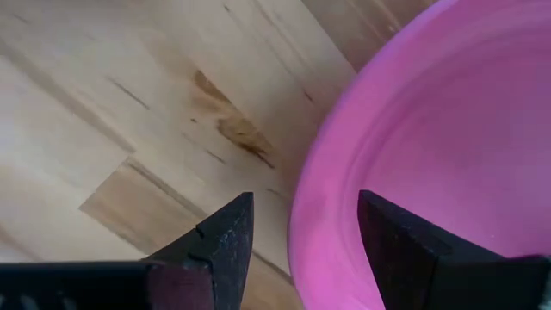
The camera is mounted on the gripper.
Compute the norm of the vector from the point at (304, 267) to the bench @ (113, 102).
A. 209 mm
B. 104 mm
B
Depth estimate for the point at (421, 49), please.
A. 95 mm
B. 53 mm
A
Looking at this photo, is the point at (402, 267) or the point at (304, 267) farther from where the picture was taken?
A. the point at (402, 267)
B. the point at (304, 267)
B
Check: the bench @ (113, 102) nearer than 71 mm to camera?
A. No
B. Yes
A
